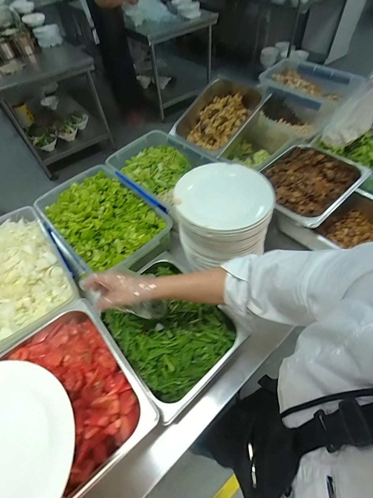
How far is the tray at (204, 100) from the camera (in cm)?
83.7
